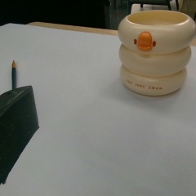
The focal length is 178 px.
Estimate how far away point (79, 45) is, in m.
0.43
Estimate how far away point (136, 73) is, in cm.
24.9
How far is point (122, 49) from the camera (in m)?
0.25
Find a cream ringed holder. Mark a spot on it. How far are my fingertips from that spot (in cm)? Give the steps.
Where the fingertips would meet: pixel (128, 108), depth ≈ 11.2 cm
Cream ringed holder: pixel (156, 51), depth ≈ 21.1 cm
Forward = object depth - fingertip depth = 21.1 - 11.2 = 9.9 cm
Right of the fingertips ≈ 4.1 cm
Down from the fingertips ≈ -6.2 cm
Total distance = √(forward² + right² + down²) = √(9.9² + 4.1² + (-6.2)²) = 12.4 cm
